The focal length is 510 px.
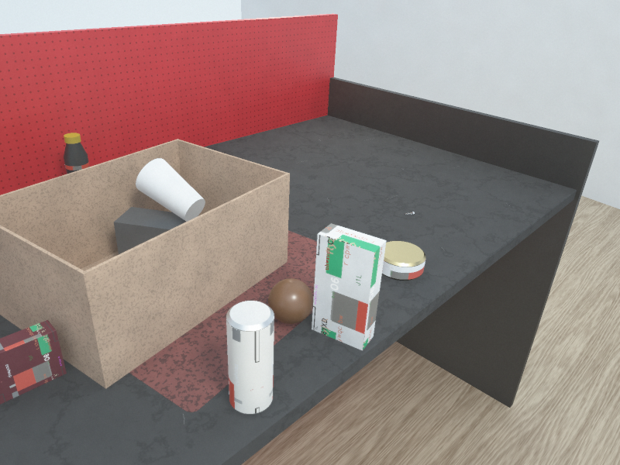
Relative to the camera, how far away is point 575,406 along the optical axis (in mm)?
1655

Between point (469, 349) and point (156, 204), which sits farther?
point (469, 349)

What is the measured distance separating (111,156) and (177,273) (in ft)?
2.21

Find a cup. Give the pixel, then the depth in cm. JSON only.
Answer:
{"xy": [170, 189], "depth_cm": 81.9}

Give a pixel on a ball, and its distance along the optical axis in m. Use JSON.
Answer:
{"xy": [291, 301], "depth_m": 0.727}

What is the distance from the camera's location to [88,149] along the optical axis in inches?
46.80

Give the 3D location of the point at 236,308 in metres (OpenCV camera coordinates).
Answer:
(-0.082, 0.085, 0.575)

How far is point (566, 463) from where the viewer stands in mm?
1464

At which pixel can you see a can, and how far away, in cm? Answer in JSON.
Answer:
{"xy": [403, 260], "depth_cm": 87.4}

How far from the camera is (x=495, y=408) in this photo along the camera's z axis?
163.0 cm

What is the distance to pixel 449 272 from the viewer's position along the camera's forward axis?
35.98 inches

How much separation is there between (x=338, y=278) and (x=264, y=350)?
0.543ft

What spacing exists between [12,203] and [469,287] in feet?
4.20

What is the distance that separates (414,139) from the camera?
156.0 cm

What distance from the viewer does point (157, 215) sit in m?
0.86

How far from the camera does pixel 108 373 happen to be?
0.63m

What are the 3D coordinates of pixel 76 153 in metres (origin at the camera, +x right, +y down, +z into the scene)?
(-0.471, -0.159, 1.034)

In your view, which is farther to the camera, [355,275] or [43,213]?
[43,213]

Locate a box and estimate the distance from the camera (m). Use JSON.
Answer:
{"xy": [347, 284], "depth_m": 0.687}

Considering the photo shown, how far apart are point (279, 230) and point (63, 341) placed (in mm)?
365

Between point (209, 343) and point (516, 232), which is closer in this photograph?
point (209, 343)
